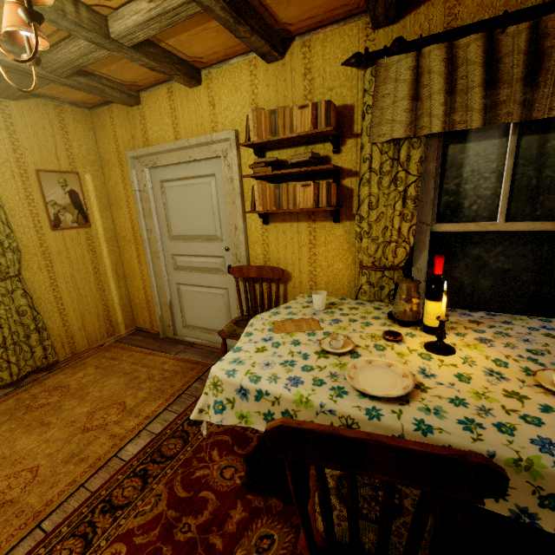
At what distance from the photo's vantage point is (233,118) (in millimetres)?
2547

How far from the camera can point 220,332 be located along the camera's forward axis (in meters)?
2.56

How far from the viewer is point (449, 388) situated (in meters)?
1.20

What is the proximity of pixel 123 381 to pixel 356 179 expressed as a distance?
2958 mm

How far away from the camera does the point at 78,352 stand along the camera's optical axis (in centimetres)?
340

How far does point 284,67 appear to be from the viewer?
224cm

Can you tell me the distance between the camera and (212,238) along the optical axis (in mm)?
3102

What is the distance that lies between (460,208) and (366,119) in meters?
0.93

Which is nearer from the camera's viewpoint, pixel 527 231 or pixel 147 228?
pixel 527 231

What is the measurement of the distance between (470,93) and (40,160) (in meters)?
3.88

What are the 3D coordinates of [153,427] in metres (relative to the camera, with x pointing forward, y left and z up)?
(2.25, 1.01, -1.21)

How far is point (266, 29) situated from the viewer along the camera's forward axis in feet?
6.46

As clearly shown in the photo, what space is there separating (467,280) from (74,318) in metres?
4.11

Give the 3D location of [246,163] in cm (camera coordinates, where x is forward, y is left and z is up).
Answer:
(261, 29, 107)

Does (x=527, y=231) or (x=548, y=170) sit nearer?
(x=548, y=170)

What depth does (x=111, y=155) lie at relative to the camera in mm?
3383

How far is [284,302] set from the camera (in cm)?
282

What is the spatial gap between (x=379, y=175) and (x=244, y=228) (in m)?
1.33

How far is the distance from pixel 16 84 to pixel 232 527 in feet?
12.3

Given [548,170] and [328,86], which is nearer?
[548,170]

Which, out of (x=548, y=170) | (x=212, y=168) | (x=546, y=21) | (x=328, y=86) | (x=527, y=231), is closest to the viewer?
(x=546, y=21)

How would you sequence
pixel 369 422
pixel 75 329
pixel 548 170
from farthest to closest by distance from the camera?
pixel 75 329, pixel 548 170, pixel 369 422

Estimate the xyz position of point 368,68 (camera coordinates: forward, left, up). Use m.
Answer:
(1.86, -0.61, 1.40)
